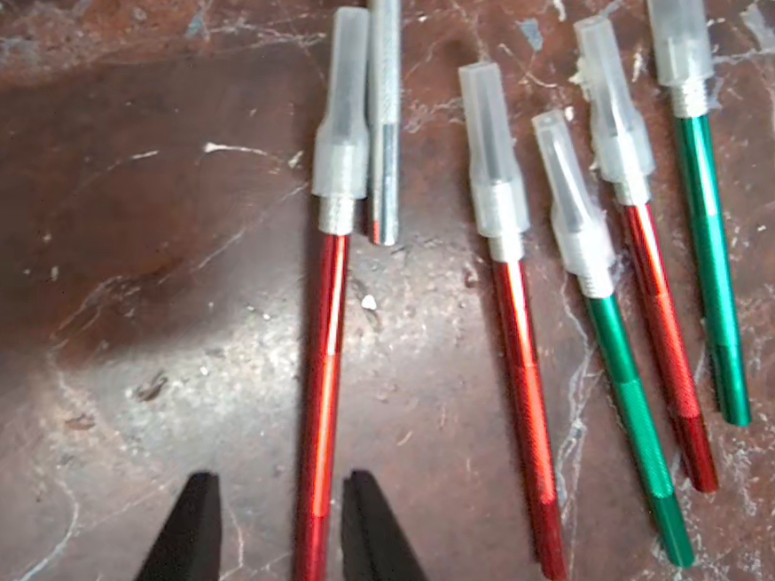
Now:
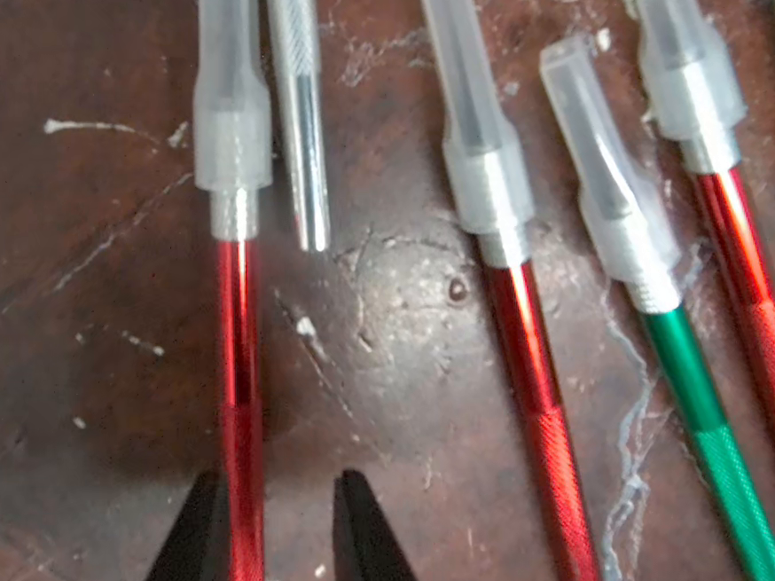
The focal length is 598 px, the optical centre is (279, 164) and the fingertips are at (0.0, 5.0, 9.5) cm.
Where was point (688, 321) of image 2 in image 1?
[616, 305]
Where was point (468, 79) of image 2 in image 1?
[493, 135]
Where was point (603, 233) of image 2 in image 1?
[566, 242]
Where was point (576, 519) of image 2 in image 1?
[541, 449]
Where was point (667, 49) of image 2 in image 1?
[609, 123]
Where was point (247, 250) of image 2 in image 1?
[344, 242]
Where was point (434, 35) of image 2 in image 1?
[467, 103]
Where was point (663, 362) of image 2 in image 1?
[600, 334]
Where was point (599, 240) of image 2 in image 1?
[564, 246]
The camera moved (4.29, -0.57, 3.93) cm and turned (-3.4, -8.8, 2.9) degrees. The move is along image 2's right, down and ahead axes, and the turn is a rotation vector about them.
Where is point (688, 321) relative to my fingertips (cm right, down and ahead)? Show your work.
In image 1: (616, 305)
Lens distortion: small
Corrected for the turn = (616, 305) rotated by (3.4, 8.8, -2.9) degrees = (751, 260)
Parallax in x = 751 - 688 = 63 px
Pixels from centre = 751 - 279 = 472 px
Depth = (focal length * move right - pixels from centre * move ahead) / parallax = (598 * 4.29 - 472 * 3.93) / 63 = (2565.42 - 1854.96) / 63 = 710.46 / 63 = 11.3 cm
Right of the camera ≈ 7.7 cm
Down from the camera ≈ 2.8 cm
Offset = (right, down, depth) - fingertips = (7.7, 2.8, 11.3) - (0.0, 5.0, 9.5) = (7.7, -2.2, 1.8) cm
Would closing now pinch that exact spot? no
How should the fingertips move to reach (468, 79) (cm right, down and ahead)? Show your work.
In image 1: (493, 135)
Lens distortion: small
Corrected for the turn = (493, 135) rotated by (3.4, 8.8, -2.9) degrees = (602, 82)
Parallax in x = 602 - 468 = 134 px
Pixels from centre = 602 - 279 = 323 px
Depth = (focal length * move right - pixels from centre * move ahead) / parallax = (598 * 4.29 - 323 * 3.93) / 134 = (2565.42 - 1269.39) / 134 = 1296.03 / 134 = 9.7 cm
Right of the camera = (x - centre x) * depth / focal length = (468 - 279) * 9.7 / 598 = 3.1 cm
Down from the camera = (y - centre y) * depth / focal length = (79 - 164) * 9.7 / 598 = -1.4 cm
Offset = (right, down, depth) - fingertips = (3.1, -1.4, 9.7) - (0.0, 5.0, 9.5) = (3.1, -6.4, 0.2) cm
Would closing now pinch that exact spot? no
